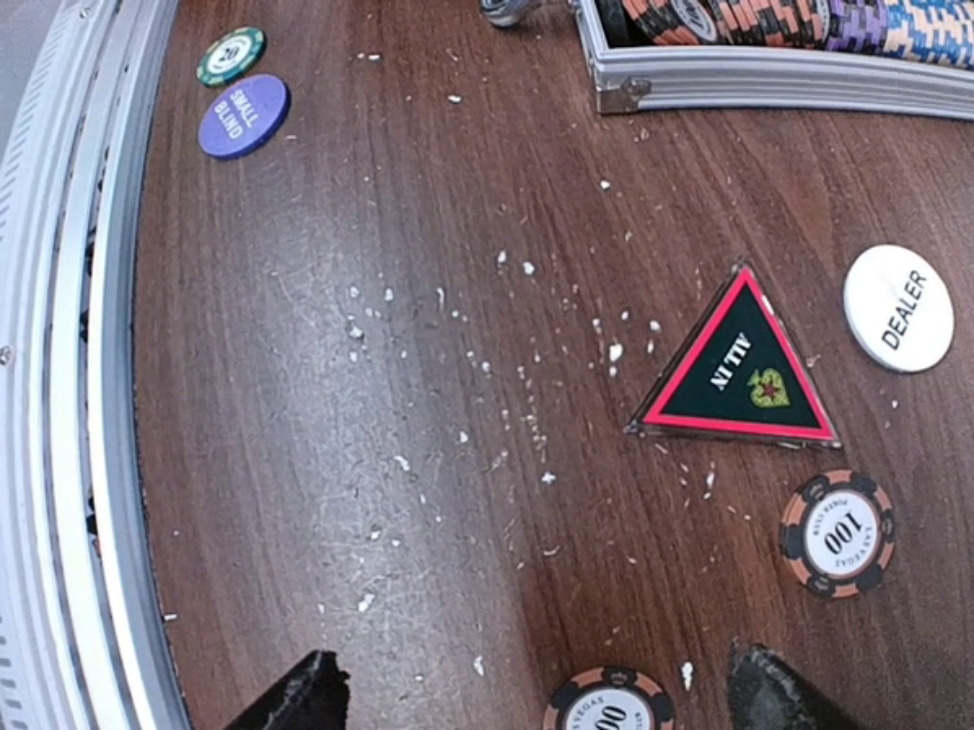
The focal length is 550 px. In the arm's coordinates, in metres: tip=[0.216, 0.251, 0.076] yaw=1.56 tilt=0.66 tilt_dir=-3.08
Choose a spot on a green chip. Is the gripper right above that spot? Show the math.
Green chip: at (236, 52)
Going straight down, the gripper lands at: (550, 622)
Error right in the image ~ -0.150 m
Error up in the image ~ 0.249 m
Image right, in the arm's axes = (cos(yaw), sin(yaw)) = (cos(1.56), sin(1.56)) = (0.011, 1.000)
Image up, in the arm's axes = (-sin(yaw), cos(yaw)) = (-1.000, 0.011)
Move = error right * image right + error up * image up = -0.150 * (0.011, 1.000) + 0.249 * (-1.000, 0.011) = (-0.251, -0.147) m
New position = tip + move = (0.216, 0.251) + (-0.251, -0.147) = (-0.035, 0.104) m
Distance to move = sqrt((-0.251)**2 + (-0.147)**2) = 0.291 m
Lined up (within 0.02 m)? 0.291 >= 0.02, so no
